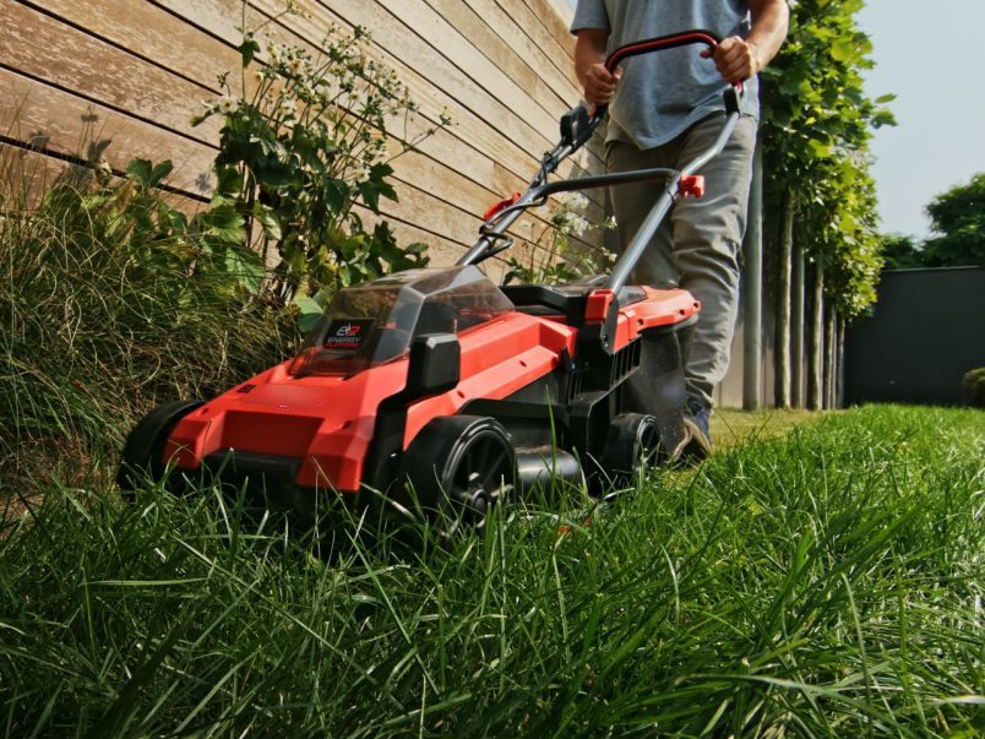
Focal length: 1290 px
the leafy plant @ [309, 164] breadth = 0.53 m
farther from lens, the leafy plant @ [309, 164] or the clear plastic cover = the leafy plant
